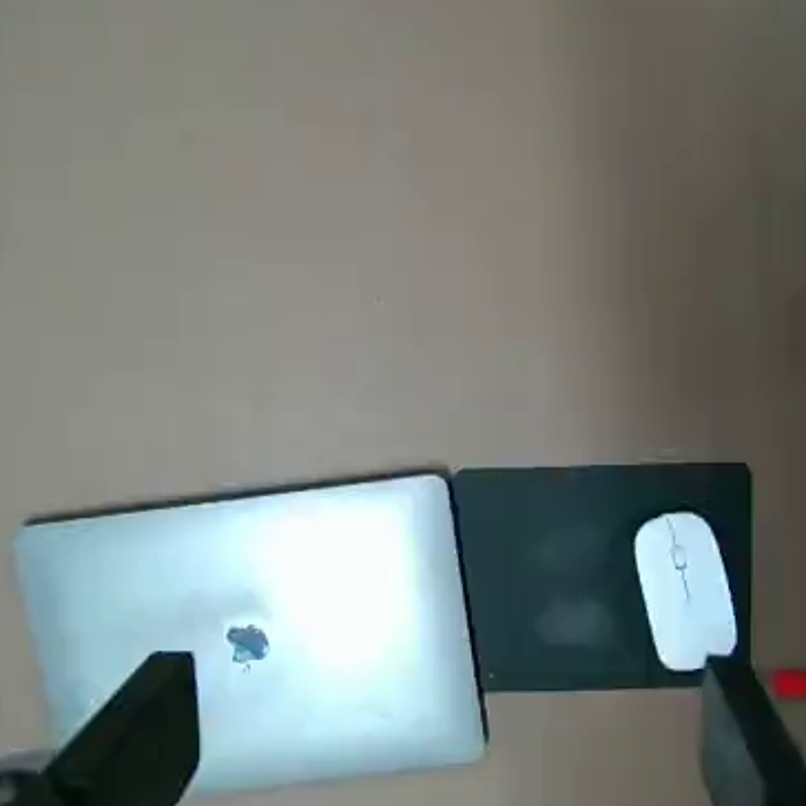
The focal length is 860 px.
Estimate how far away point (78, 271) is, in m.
0.580
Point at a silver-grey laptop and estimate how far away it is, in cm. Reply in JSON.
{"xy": [313, 603], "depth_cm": 59.7}
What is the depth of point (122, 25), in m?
0.562
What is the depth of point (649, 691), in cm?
61.6
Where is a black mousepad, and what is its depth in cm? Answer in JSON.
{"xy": [545, 532], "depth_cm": 59.9}
